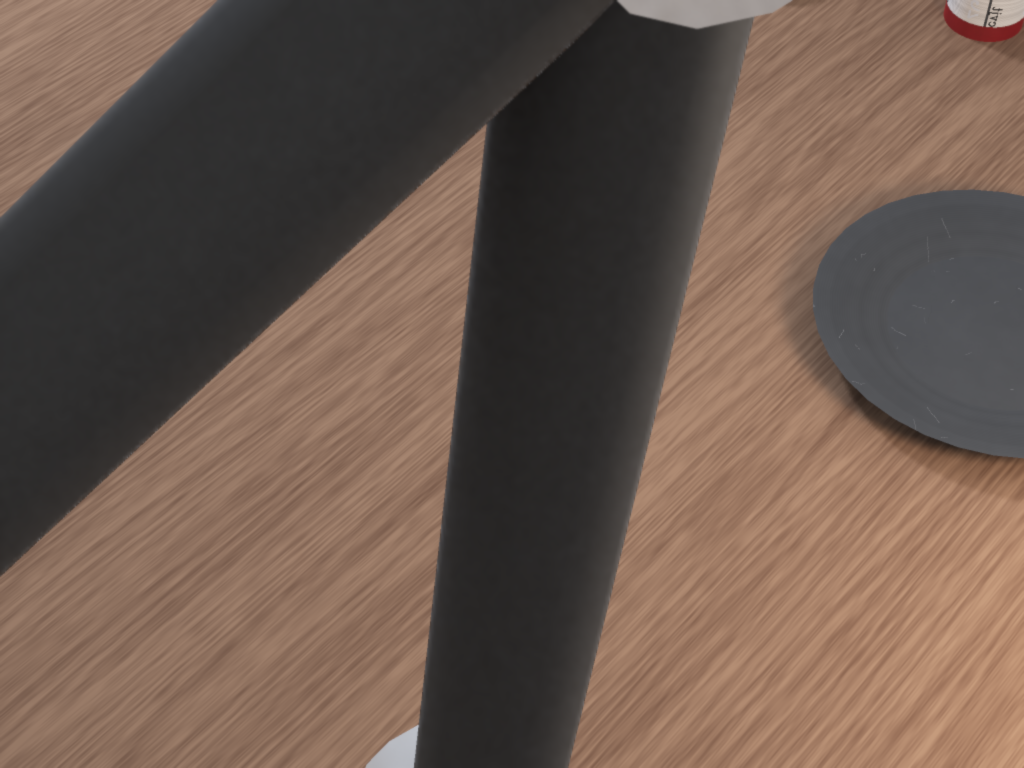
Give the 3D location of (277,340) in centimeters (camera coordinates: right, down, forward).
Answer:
(-16.4, -3.0, 113.3)

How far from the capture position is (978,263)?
1172 mm

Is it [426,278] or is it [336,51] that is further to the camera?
[426,278]

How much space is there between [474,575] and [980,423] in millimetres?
630

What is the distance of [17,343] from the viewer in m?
0.36

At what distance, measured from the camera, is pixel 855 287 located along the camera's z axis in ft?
3.76

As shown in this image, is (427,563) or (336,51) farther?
(427,563)

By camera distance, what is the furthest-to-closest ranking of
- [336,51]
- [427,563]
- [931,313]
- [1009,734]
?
[931,313] → [427,563] → [1009,734] → [336,51]

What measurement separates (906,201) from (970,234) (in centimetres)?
5.2

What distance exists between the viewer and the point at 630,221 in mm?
405

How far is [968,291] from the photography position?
3.786 ft

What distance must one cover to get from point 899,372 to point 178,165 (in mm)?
824

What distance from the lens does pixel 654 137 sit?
0.39 m

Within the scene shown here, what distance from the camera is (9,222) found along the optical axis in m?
0.37

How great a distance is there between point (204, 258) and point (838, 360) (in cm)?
79.2

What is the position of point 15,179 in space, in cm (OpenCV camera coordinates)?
(-38.1, -15.7, 124.6)

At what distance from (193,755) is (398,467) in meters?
0.23

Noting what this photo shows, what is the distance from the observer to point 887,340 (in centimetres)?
112.2

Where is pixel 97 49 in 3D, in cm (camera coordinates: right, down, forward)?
(-34.5, -27.9, 135.2)

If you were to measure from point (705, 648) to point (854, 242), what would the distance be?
354 millimetres

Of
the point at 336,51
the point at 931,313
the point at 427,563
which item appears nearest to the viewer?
the point at 336,51

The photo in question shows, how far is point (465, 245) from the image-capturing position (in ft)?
3.92
